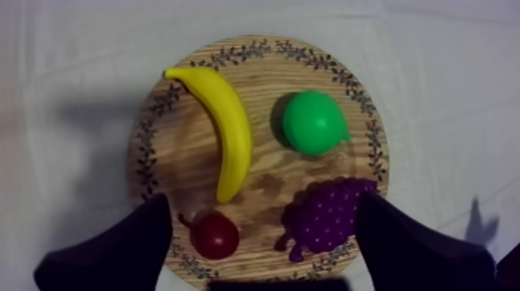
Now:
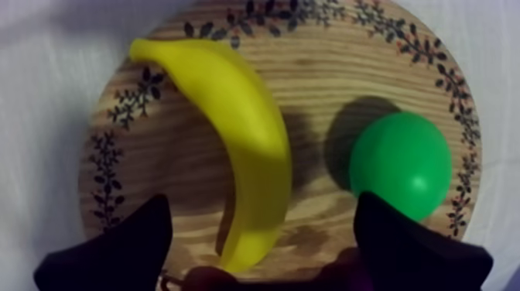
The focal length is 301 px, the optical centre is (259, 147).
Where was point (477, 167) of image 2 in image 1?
[379, 129]
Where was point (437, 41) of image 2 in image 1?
[328, 56]
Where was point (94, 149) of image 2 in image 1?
[141, 129]
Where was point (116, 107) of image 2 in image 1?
[154, 105]
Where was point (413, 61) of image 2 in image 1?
[315, 69]
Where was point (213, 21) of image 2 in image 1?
[205, 59]
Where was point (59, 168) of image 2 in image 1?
[113, 147]
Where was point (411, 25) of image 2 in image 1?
[310, 49]
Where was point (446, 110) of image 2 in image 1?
[343, 94]
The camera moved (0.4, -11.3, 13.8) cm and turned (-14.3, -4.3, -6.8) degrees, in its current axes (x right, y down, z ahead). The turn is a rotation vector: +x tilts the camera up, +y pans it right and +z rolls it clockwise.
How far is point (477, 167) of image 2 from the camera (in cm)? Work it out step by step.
In image 1: (379, 129)
Lens distortion: too large to triangulate
Estimated depth ~ 21.4 cm
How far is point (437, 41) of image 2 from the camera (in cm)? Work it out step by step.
In image 1: (328, 56)
Lens distortion: too large to triangulate
Estimated depth ~ 17.9 cm
